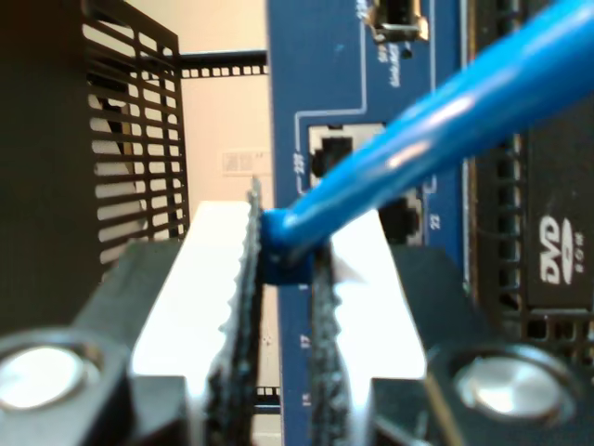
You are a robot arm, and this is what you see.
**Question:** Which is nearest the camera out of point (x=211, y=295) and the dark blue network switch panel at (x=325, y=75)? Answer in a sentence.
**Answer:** In the depth comparison of point (x=211, y=295) and the dark blue network switch panel at (x=325, y=75), the closer one is point (x=211, y=295).

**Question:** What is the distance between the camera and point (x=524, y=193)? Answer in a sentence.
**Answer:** The distance from the camera to point (x=524, y=193) comes out to 118 mm.

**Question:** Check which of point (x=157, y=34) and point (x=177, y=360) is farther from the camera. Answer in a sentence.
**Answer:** Checking point (x=157, y=34) against point (x=177, y=360), the farther from the camera turns out to be point (x=157, y=34).

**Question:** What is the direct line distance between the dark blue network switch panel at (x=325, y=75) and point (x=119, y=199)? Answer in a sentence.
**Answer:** In the real scene, the dark blue network switch panel at (x=325, y=75) and point (x=119, y=199) are separated by 297 mm, point to point.

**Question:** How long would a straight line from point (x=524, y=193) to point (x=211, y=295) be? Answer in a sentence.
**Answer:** Point (x=524, y=193) and point (x=211, y=295) sit about 72 mm from each other.

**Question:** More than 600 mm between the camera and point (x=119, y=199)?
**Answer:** No

